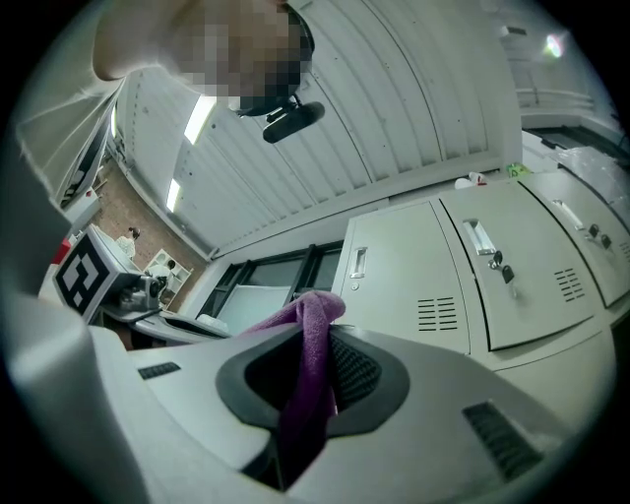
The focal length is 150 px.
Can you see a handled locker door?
yes

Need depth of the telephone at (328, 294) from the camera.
not in the image

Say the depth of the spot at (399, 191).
1198 mm

